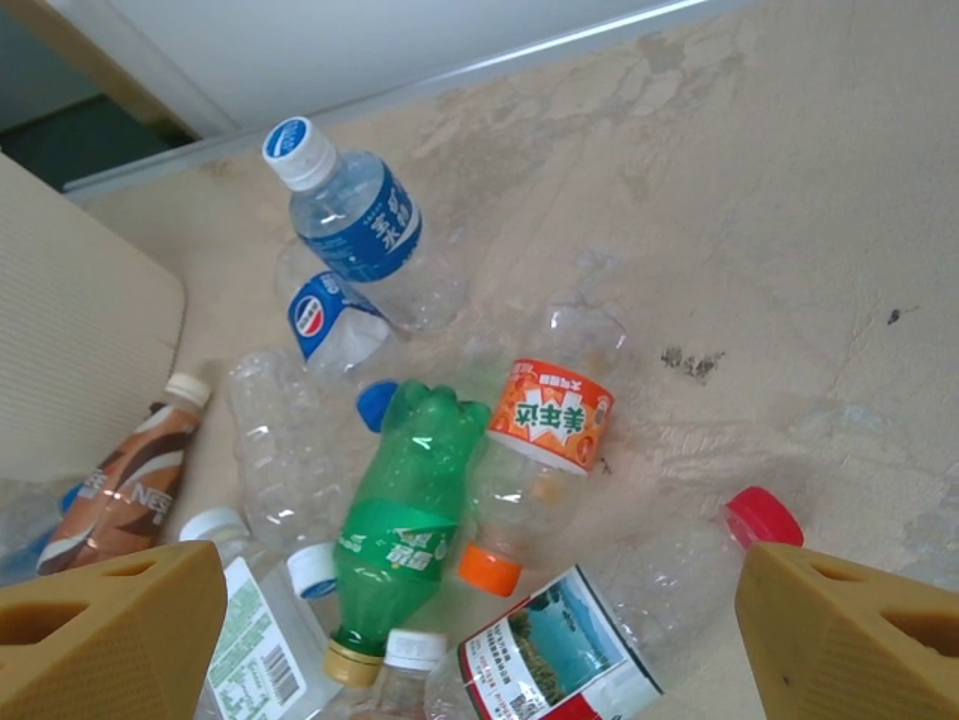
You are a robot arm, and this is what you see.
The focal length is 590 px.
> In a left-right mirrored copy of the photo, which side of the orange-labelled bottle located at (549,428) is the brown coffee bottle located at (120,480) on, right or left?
right
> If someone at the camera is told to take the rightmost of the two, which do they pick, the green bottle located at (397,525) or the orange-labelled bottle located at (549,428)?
the orange-labelled bottle
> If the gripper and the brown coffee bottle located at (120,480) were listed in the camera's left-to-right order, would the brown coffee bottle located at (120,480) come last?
no
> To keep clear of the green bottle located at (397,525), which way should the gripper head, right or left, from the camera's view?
right
